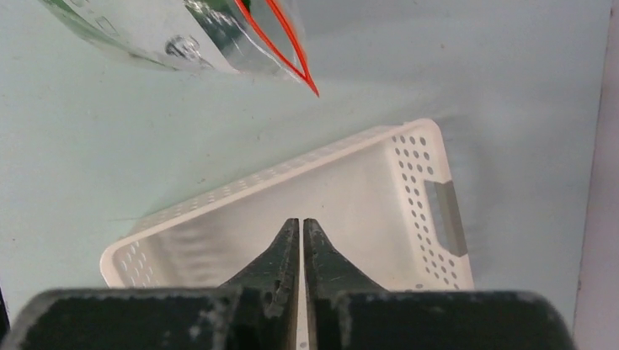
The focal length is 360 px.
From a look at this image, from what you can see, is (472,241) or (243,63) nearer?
(243,63)

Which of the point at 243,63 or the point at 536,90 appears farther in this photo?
the point at 536,90

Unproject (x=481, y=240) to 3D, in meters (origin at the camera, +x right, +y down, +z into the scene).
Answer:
(0.220, 0.084, 0.465)

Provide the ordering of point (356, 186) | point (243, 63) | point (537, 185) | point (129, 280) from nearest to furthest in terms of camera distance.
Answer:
point (243, 63) < point (129, 280) < point (356, 186) < point (537, 185)

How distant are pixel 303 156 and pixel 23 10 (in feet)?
0.857

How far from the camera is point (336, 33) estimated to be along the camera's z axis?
36.1 cm

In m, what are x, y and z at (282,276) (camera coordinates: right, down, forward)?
(-0.006, 0.024, 0.085)

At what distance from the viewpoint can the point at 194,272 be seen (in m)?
0.357

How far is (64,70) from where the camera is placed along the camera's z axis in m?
0.297

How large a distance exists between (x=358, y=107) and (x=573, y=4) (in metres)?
0.307

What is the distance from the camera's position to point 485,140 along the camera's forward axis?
439mm

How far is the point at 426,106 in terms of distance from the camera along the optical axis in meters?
0.406

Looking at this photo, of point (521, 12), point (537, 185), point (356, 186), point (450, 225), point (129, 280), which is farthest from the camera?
point (537, 185)

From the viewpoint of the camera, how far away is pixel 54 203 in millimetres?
312

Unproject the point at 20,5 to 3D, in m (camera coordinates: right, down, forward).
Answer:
(-0.228, -0.134, 0.281)

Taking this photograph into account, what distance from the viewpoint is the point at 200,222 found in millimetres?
351

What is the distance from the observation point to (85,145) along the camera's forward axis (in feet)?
1.022

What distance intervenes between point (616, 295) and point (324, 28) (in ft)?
1.841

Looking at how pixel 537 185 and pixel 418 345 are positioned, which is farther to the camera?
pixel 537 185

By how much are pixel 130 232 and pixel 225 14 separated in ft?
0.683

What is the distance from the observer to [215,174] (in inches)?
13.69

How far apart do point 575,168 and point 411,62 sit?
294 millimetres

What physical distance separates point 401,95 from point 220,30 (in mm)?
277
